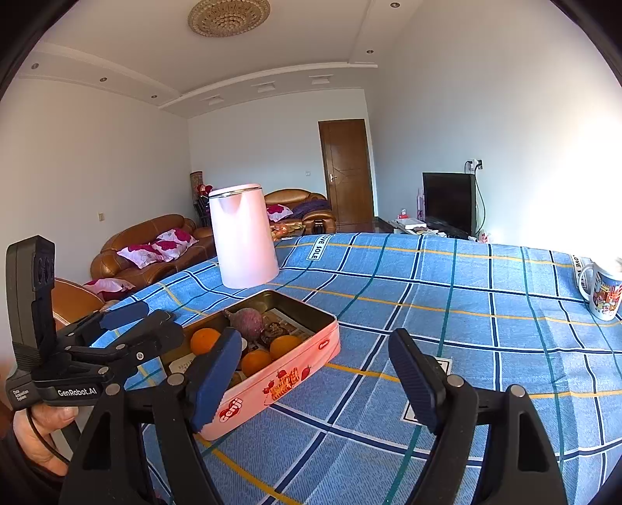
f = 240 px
1. which of the spot at <399, 262> and the spot at <363, 299> does the camera see from farther away
the spot at <399, 262>
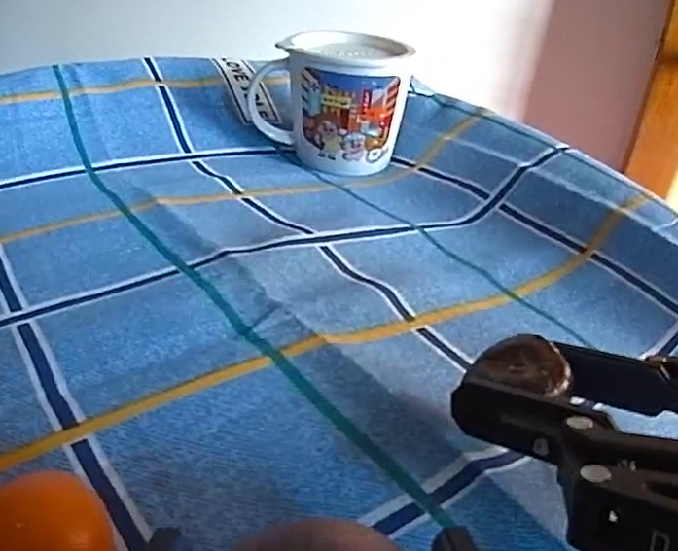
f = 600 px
2. which of the spot at <187, 380> and the spot at <453, 330> does the camera see from farther away
the spot at <453, 330>
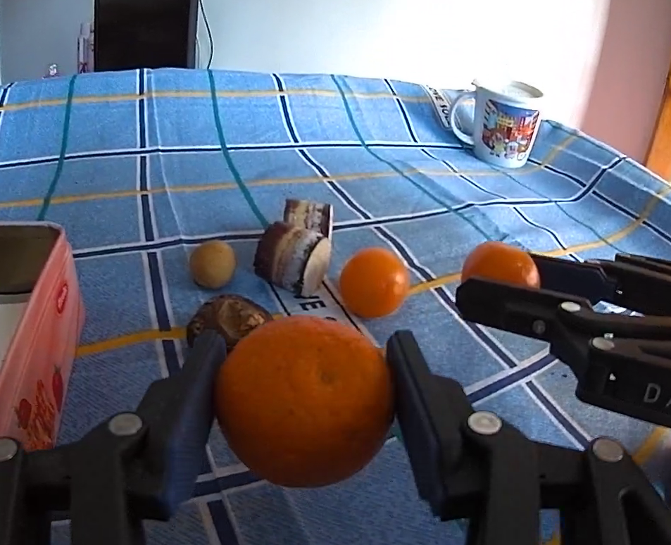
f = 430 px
3. which of the spot at <604, 236> and the spot at <23, 63> does the camera see from farther away
the spot at <23, 63>
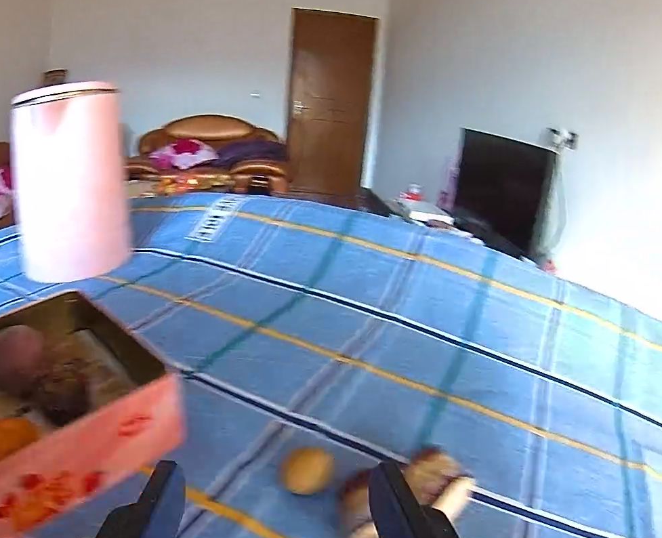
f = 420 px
4. which of the spot at <345, 85> and the spot at <528, 218> does the camera see from farther away
the spot at <345, 85>
